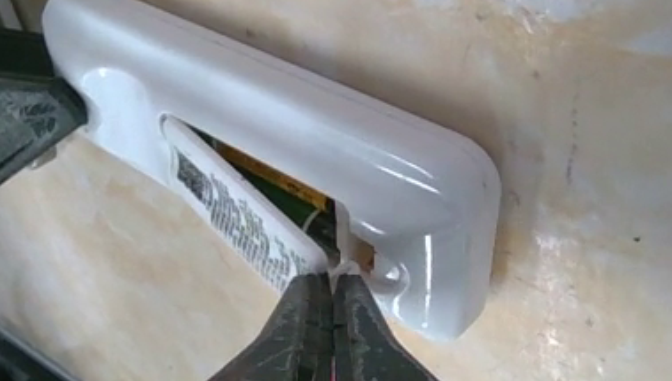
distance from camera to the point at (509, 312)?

roughly 6.6 in

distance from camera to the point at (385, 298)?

roughly 6.3 in

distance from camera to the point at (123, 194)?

roughly 10.6 in

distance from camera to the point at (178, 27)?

roughly 7.0 in

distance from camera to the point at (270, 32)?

roughly 6.7 in

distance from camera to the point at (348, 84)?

roughly 6.4 in

